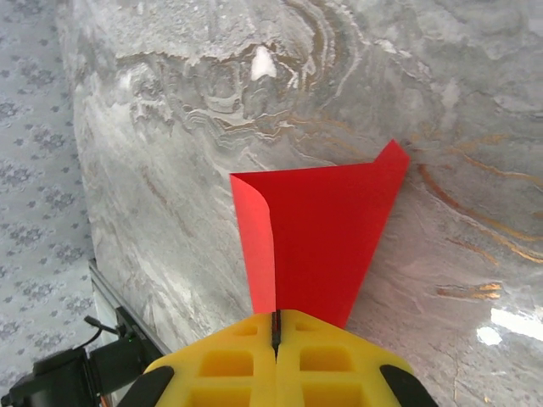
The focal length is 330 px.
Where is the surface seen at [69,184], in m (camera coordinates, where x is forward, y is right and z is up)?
(0.652, -0.404, 0.039)

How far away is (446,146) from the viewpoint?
11.9 cm

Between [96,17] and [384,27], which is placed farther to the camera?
[96,17]

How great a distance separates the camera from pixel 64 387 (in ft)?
1.260

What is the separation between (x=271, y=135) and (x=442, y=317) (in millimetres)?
123

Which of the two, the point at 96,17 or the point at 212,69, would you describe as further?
the point at 96,17

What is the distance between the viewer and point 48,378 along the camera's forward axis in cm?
38.0

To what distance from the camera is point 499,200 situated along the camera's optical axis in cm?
10.9

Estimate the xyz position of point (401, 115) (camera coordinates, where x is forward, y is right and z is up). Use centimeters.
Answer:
(12.9, 5.1, 3.5)

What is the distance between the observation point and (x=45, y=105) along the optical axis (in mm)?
602

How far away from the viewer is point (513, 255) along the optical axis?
109 mm

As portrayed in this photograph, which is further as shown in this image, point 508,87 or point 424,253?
point 424,253

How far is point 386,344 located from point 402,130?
0.323ft

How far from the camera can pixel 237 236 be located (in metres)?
0.236

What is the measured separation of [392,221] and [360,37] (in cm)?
7.8

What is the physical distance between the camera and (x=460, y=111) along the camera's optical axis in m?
0.113

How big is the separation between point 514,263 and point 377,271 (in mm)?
54
